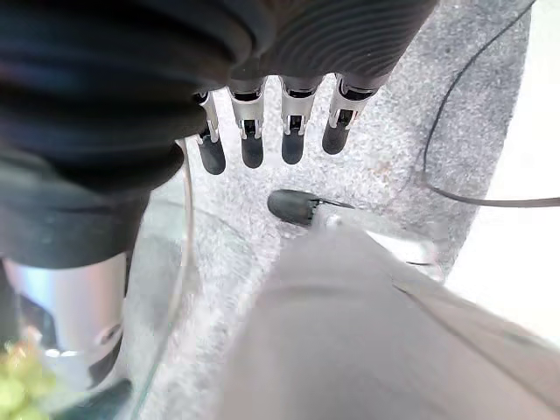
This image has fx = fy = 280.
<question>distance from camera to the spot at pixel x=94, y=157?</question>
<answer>Approximately 4.7cm</answer>
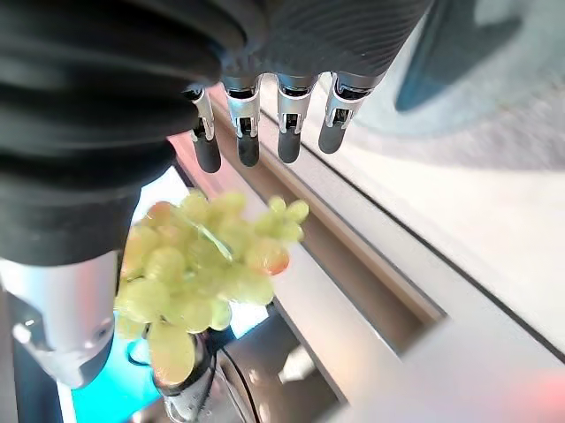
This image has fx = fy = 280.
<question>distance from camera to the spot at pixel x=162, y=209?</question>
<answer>Approximately 17.6cm</answer>
